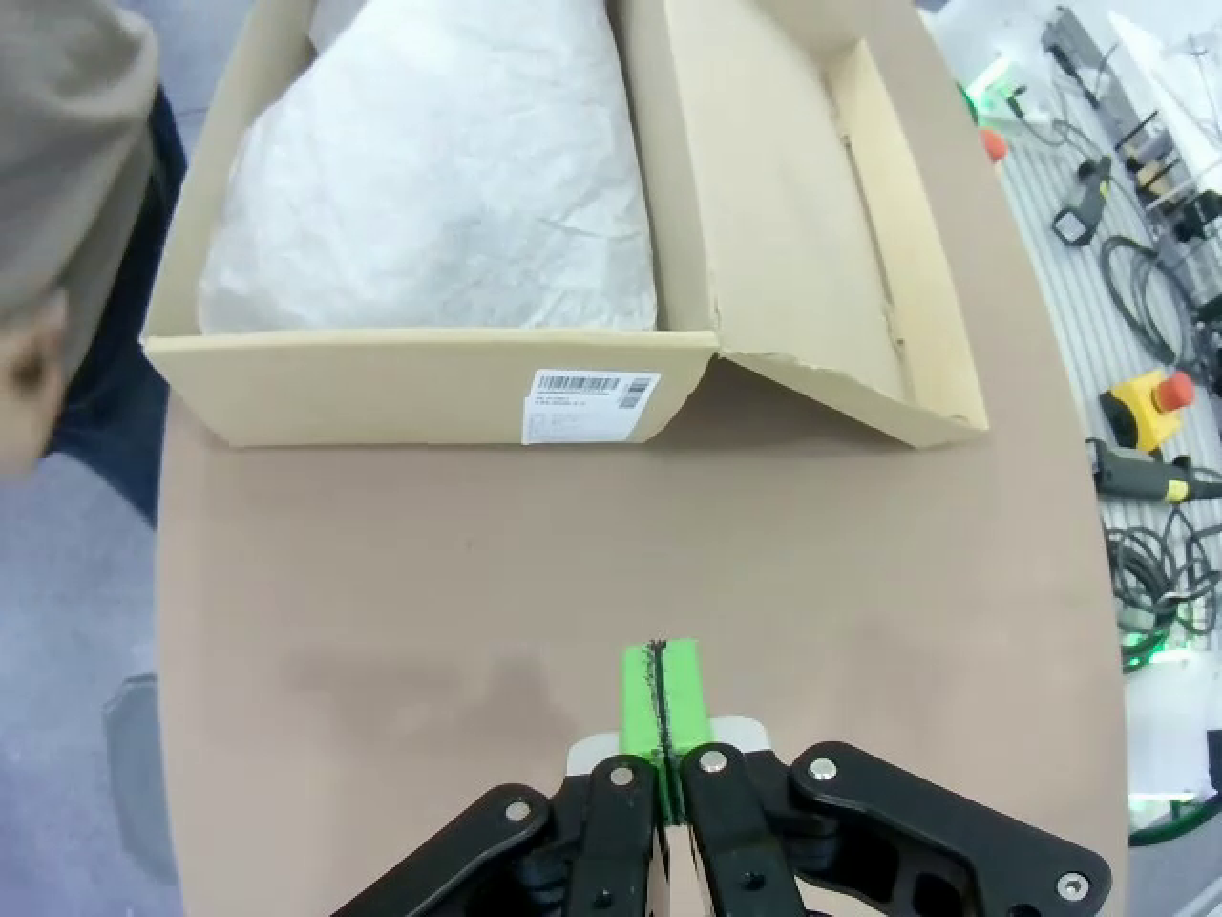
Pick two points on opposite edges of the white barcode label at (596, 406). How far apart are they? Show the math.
Physical size ~ 5.2 cm
Opposite edges: (524, 406), (646, 406)
Size in pixels = 646 - 524 = 122 px
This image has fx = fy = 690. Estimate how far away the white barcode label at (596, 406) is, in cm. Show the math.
Depth = focal length * physical size / size in pixels = 690 * 5.2 / 122 = 29.4 cm
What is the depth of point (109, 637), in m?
1.036
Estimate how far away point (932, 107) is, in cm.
50.9
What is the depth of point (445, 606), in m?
0.320
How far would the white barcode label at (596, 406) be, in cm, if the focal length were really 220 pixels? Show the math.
Depth = focal length * physical size / size in pixels = 220 * 5.2 / 122 = 9.4 cm
